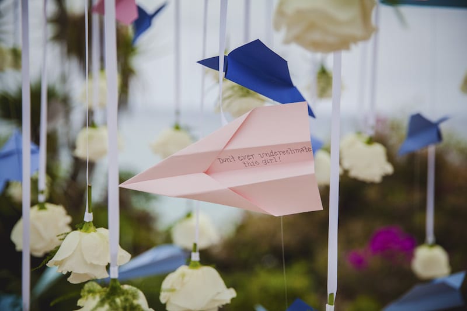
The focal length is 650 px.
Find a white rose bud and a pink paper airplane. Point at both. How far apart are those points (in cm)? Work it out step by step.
White rose bud: at (113, 301), depth ≈ 67.4 cm
Pink paper airplane: at (244, 165), depth ≈ 70.5 cm
Difference in the image plane ≈ 19.5 cm
Depth difference = 70.5 - 67.4 = 3.1 cm
Total distance = √(difference in the image plane² + depth difference²) = √(19.5² + 3.1²) = 19.7 cm
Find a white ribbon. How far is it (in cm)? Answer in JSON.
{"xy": [335, 181], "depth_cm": 71.5}
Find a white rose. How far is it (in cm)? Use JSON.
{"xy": [86, 254], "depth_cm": 70.1}
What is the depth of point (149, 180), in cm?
67.6
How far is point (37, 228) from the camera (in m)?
0.857
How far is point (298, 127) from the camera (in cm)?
70.7
